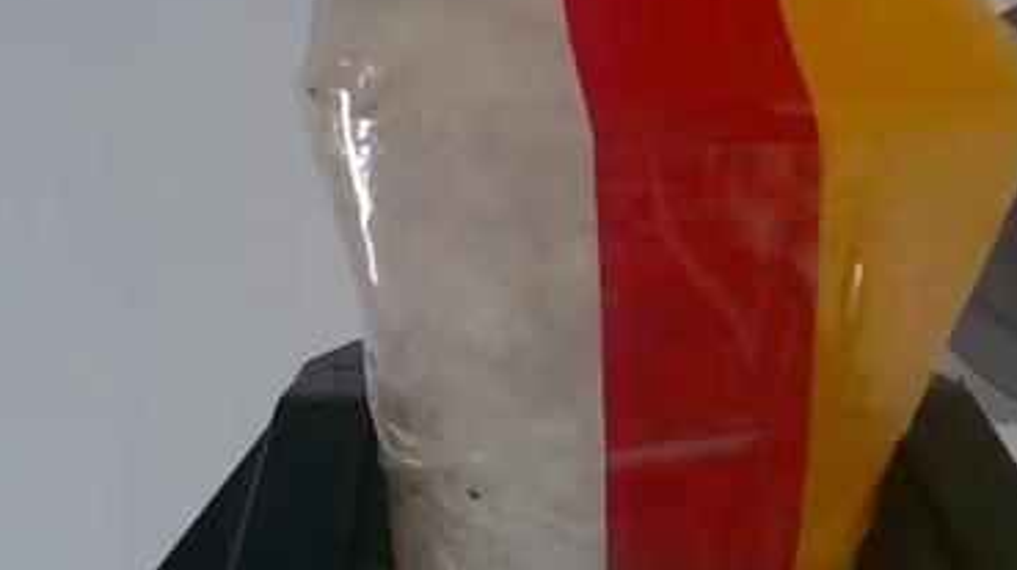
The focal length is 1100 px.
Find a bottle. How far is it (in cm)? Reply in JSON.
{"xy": [734, 31], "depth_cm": 5.8}
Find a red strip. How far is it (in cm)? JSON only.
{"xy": [709, 161], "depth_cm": 5.6}
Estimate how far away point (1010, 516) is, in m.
0.064
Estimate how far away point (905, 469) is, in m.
0.068
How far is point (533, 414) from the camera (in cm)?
6.4
